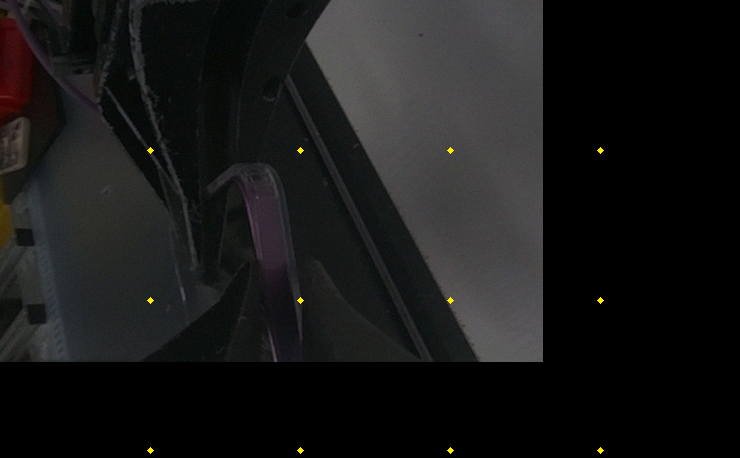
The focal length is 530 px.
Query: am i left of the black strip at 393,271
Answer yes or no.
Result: Yes.
